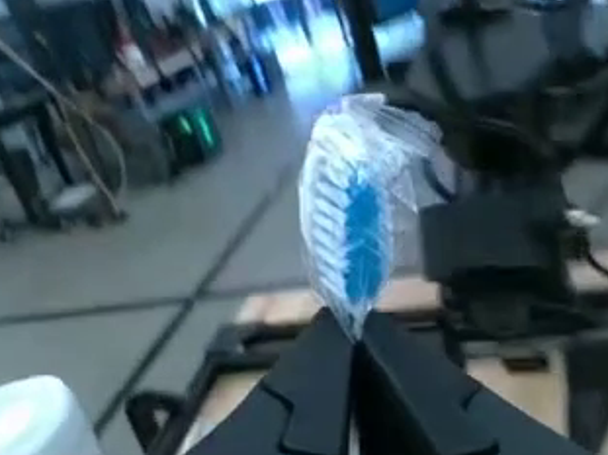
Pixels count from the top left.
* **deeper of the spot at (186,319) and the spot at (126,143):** the spot at (126,143)
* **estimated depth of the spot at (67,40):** 4.55 m
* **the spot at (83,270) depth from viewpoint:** 3.58 m
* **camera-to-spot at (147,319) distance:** 2.82 m
